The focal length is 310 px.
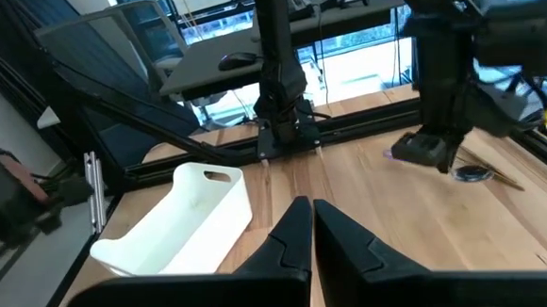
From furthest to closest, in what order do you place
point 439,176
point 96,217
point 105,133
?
1. point 105,133
2. point 96,217
3. point 439,176

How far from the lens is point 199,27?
2.947 metres

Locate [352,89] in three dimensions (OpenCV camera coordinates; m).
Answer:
(0.692, -0.556, 2.646)

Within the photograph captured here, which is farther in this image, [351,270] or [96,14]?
[96,14]

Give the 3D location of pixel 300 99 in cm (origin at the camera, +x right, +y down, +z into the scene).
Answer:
(5.3, -10.5, 59.1)

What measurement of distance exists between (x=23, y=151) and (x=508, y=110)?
322.0cm

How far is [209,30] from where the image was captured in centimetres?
296.6

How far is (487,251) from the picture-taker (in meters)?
0.337

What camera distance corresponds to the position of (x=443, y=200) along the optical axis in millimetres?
416

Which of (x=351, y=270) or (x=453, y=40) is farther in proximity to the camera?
(x=453, y=40)

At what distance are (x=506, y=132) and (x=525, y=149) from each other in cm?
17.5

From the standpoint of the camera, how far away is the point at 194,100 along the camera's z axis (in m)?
1.000

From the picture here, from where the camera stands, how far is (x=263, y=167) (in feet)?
1.954

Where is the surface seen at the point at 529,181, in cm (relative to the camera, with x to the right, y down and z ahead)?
(35.4, 3.9, 40.0)

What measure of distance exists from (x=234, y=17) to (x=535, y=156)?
287.0 cm

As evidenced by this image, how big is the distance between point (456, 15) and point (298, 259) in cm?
33.2

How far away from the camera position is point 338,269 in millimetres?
72

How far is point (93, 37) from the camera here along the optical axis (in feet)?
5.902

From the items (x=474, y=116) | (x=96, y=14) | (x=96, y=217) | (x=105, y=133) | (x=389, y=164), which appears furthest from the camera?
(x=96, y=14)

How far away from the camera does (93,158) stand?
0.592 metres

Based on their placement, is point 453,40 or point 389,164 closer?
point 453,40

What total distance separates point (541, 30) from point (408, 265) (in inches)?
12.53

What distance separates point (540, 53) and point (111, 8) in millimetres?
2032
